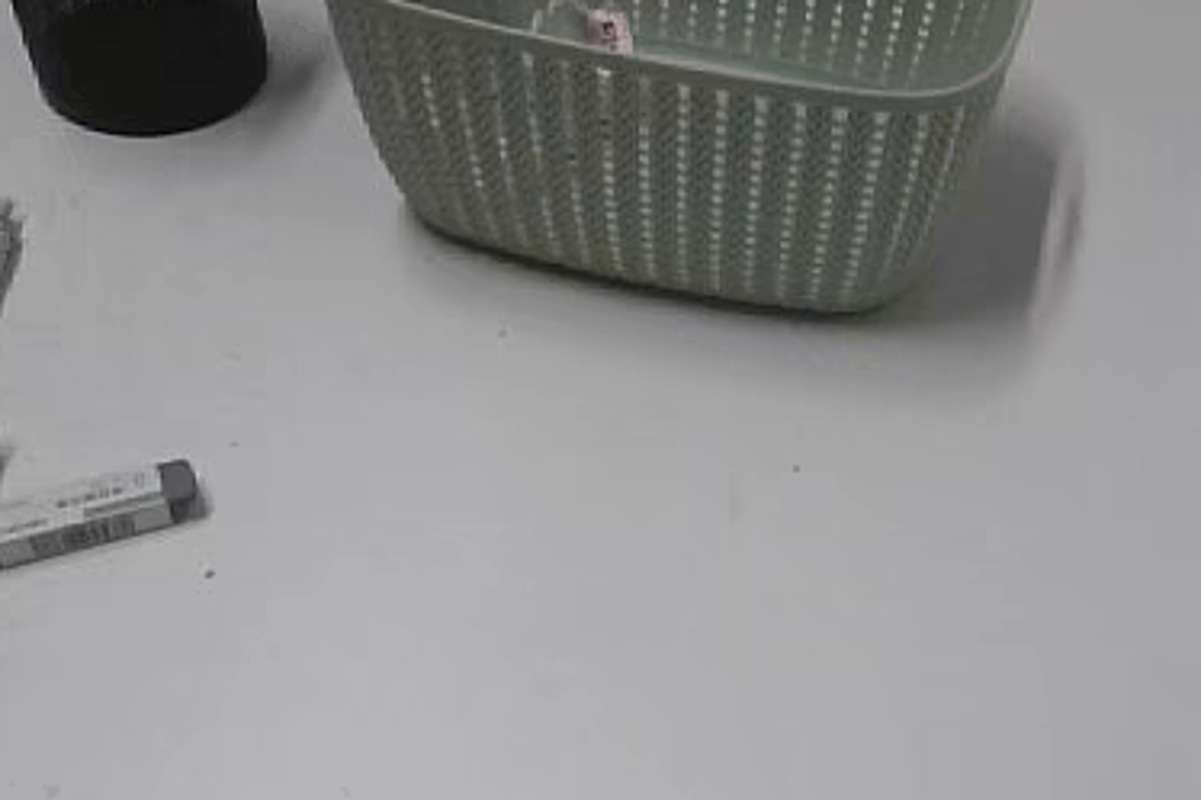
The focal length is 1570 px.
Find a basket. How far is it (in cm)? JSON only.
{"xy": [775, 139], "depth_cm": 44.4}
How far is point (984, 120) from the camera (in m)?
0.459
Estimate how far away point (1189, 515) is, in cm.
46.5
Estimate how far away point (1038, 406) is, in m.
0.489
